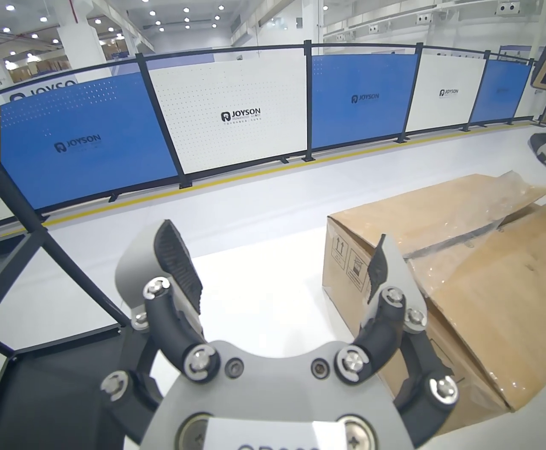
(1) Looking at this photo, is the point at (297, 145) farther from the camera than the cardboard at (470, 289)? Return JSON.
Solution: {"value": true}
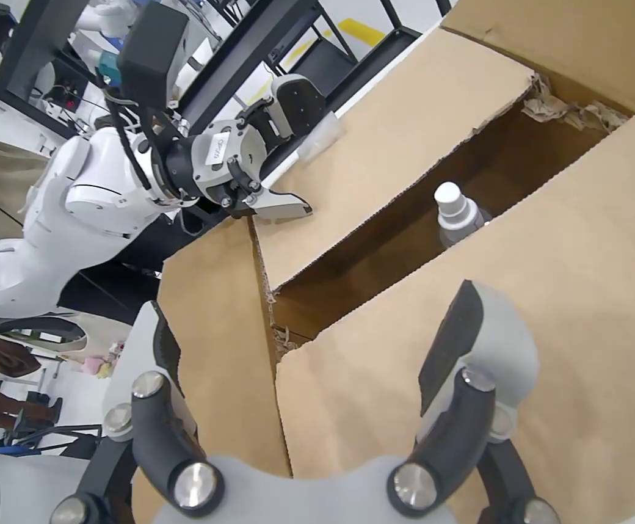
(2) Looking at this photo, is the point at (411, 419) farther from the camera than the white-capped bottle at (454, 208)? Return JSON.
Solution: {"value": false}
